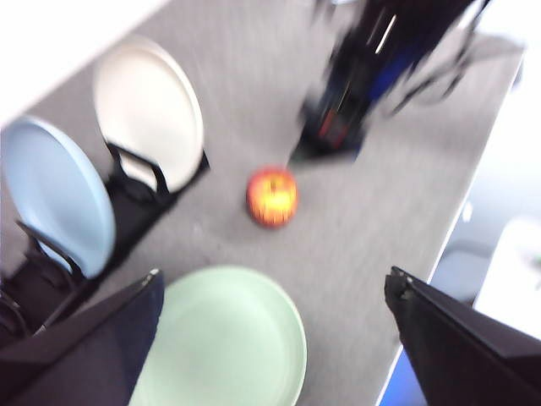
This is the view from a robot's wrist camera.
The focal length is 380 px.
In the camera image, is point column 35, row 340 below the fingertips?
yes
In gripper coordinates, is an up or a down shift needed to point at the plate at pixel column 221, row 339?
down
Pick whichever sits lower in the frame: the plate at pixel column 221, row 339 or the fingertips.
the plate at pixel column 221, row 339
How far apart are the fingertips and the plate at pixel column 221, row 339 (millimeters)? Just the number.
345
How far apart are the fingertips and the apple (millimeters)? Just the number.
357
